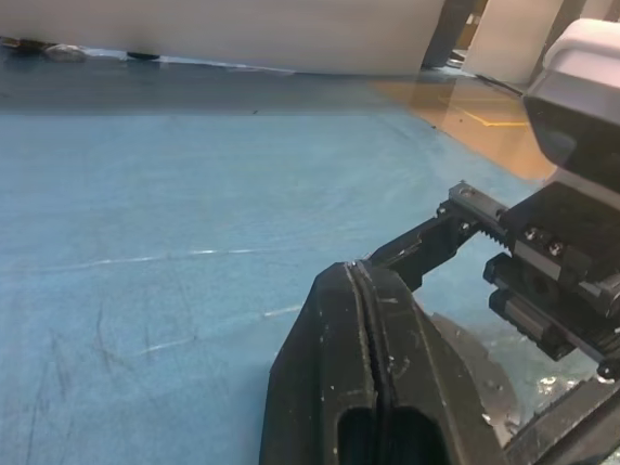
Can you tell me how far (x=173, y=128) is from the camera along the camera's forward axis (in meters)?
0.418

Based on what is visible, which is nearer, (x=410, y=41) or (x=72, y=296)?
(x=72, y=296)

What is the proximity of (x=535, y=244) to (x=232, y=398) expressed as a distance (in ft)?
0.454

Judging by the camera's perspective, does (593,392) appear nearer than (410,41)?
Yes

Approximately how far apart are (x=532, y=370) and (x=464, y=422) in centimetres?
21.0

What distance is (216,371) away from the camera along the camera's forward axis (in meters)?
0.197

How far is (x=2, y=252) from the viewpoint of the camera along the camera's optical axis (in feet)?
0.775

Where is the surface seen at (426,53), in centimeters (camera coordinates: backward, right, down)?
(-84.0, 22.8, -35.2)

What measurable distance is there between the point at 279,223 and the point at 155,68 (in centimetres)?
39.2

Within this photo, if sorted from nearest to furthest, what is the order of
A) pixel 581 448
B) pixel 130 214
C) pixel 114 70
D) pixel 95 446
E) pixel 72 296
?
pixel 581 448 → pixel 95 446 → pixel 72 296 → pixel 130 214 → pixel 114 70

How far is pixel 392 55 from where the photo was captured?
775mm

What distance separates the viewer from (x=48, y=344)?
0.631 feet

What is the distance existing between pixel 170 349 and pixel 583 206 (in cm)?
18.5

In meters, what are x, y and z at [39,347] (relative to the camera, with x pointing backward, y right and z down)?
(-0.190, -0.124, 0.053)

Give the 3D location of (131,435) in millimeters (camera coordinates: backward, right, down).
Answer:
(-165, -71, 81)

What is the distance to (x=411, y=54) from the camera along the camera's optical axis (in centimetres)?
79.9

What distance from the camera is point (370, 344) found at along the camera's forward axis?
0.069 meters

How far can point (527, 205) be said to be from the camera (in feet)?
0.527

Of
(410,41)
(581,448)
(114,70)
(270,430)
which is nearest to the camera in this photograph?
(270,430)

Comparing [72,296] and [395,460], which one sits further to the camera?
[72,296]

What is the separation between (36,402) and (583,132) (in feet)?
0.718

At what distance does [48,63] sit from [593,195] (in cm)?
59.7

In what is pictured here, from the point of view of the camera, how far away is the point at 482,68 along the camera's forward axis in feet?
2.968
